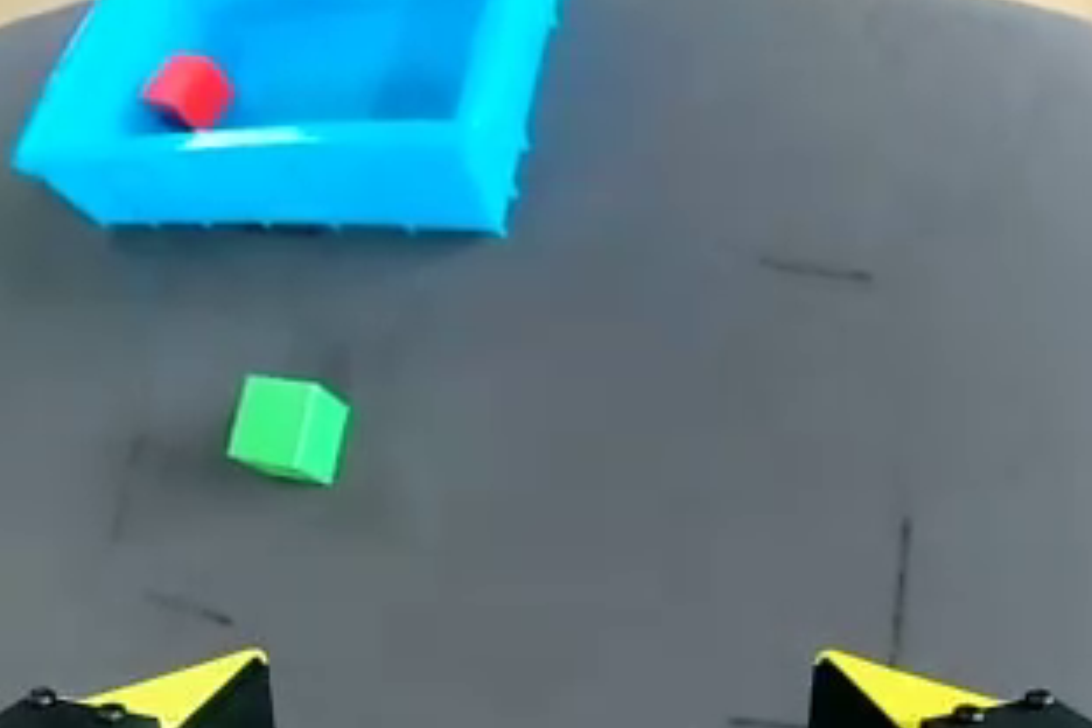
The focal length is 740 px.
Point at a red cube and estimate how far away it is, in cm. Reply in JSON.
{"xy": [190, 85], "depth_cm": 29.8}
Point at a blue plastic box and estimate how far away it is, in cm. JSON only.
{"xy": [376, 5], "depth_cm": 33.2}
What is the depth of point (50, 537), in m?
0.272
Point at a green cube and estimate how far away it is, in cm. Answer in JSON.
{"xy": [292, 425], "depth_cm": 24.2}
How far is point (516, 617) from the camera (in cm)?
24.2
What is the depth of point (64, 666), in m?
0.257
